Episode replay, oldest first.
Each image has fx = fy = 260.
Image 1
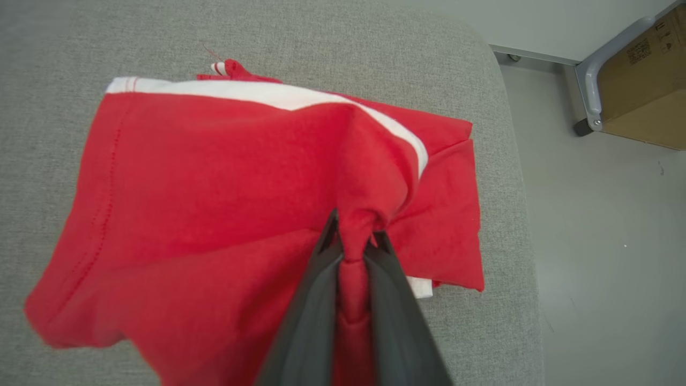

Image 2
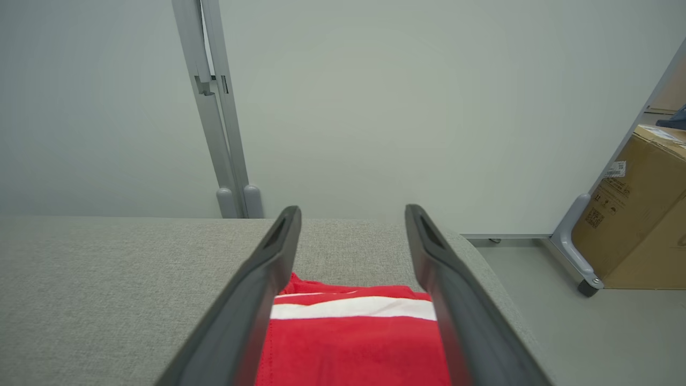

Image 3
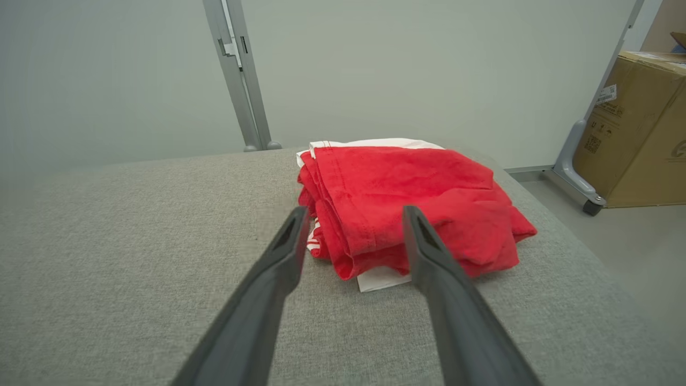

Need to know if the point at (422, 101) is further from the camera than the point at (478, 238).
yes
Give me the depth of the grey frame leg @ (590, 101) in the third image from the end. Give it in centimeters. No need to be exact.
68
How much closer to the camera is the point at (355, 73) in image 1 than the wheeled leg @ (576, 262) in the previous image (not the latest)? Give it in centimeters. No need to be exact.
52
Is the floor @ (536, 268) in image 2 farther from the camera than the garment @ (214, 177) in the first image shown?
yes
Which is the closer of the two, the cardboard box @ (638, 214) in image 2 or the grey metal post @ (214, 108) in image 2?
grey metal post
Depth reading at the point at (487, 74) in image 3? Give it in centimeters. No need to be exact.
64
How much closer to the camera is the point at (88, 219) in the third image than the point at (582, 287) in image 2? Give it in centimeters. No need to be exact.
46
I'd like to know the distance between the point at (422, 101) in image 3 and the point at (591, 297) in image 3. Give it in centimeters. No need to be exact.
56
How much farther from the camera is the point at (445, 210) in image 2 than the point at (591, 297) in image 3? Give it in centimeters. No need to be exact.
50
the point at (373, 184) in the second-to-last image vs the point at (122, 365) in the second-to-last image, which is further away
point at (373, 184) in the second-to-last image
